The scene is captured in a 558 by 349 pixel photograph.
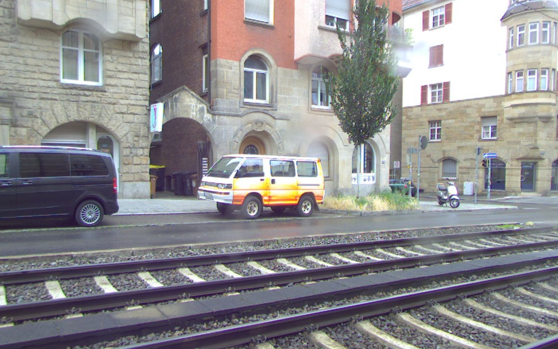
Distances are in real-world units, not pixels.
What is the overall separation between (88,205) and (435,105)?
3597cm

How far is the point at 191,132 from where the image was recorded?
1943 cm

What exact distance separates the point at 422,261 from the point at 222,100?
11.9 m

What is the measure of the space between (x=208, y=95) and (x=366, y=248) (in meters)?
11.2

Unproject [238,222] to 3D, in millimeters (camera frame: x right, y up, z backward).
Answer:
(-1260, -1380, -12873)

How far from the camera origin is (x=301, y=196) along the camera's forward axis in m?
14.5

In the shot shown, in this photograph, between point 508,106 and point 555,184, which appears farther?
point 555,184

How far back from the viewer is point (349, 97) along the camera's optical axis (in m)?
16.7

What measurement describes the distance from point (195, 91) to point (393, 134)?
32.6 meters

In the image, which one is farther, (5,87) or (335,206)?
(335,206)

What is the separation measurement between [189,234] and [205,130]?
9057 millimetres

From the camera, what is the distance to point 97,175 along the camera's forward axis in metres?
10.2

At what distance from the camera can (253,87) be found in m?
19.2

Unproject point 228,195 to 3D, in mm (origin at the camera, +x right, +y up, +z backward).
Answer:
(-1553, -611, -12744)

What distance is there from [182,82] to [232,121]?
3.71m

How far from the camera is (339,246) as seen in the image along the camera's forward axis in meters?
8.92

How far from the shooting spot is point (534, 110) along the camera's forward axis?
34.1m

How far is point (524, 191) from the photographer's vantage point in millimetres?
35104

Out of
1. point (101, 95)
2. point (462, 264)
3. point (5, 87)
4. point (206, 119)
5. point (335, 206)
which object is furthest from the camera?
point (206, 119)

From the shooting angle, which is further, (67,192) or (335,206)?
(335,206)

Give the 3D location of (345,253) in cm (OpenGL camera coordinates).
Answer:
(125, -148, -848)

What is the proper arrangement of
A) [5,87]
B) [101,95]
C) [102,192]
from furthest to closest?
[101,95] → [5,87] → [102,192]

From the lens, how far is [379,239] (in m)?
9.78
